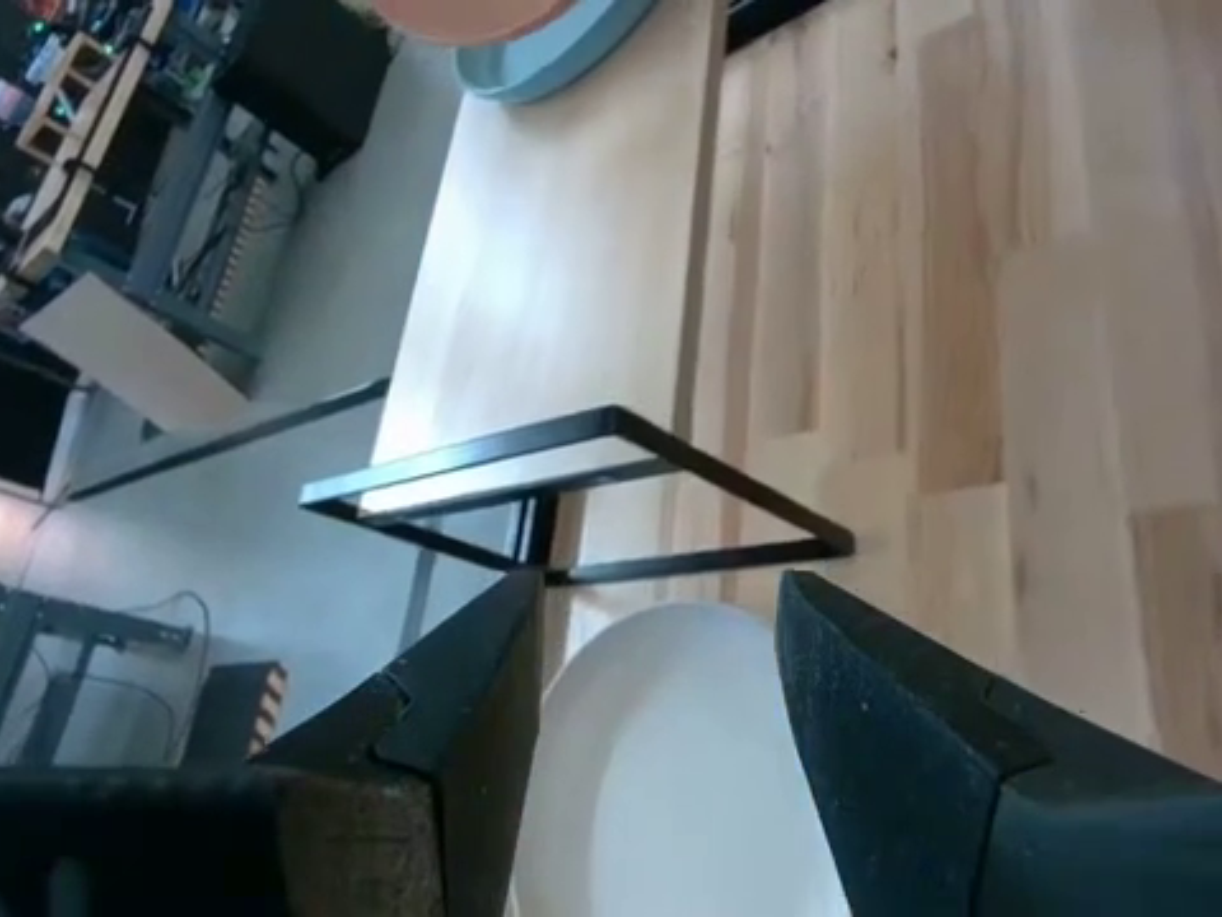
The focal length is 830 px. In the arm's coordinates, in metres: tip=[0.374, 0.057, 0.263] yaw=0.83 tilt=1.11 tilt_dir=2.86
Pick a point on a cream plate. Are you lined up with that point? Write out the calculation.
Cream plate: pixel (683, 762)
Spot straight below the gripper: (1156, 844)
Offset right in the image ≈ -0.191 m
Offset up in the image ≈ 0.057 m
Image right, in the arm's axes = (cos(yaw), sin(yaw)) = (cos(0.83), sin(0.83)) = (0.675, 0.738)
Image up, in the arm's axes = (-sin(yaw), cos(yaw)) = (-0.738, 0.675)
Move = offset right × image right + offset up × image up = -0.191 × (0.675, 0.738) + 0.057 × (-0.738, 0.675) = (-0.171, -0.102) m
New position = tip + move = (0.374, 0.057) + (-0.171, -0.102) = (0.203, -0.045) m
Distance to move = √((-0.171)² + (-0.102)²) = 0.199 m
Lined up (within 0.02 m)? 0.199 ≥ 0.02, so no
